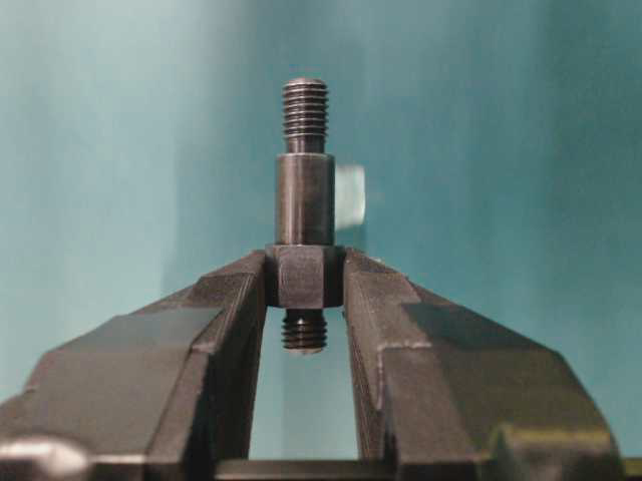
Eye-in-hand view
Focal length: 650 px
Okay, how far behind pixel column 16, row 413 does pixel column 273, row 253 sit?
86 millimetres.

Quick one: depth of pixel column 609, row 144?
188 millimetres.

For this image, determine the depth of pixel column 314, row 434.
194 millimetres.

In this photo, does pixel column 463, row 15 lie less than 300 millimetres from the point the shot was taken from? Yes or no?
Yes.

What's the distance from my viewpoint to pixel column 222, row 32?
188 millimetres.

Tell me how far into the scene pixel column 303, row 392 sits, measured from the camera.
194 millimetres.

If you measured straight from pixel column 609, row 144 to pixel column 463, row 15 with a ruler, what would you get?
56 millimetres.

